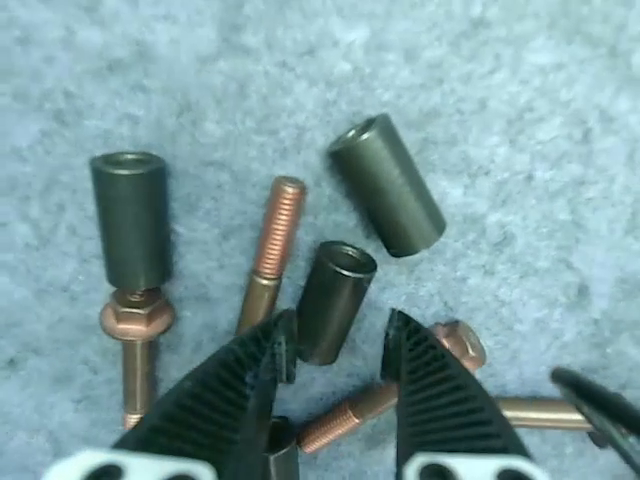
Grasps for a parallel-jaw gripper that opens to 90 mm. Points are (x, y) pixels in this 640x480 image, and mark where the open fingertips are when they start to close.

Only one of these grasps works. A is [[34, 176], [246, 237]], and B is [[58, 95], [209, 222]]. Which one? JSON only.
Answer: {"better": "A", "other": "slips"}

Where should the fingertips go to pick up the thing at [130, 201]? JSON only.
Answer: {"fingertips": [[68, 210], [213, 219]]}

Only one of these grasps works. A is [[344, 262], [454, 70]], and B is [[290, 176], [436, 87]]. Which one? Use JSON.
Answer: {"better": "B", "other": "blocked"}

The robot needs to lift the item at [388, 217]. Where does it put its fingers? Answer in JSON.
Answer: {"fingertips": [[310, 100], [467, 242]]}

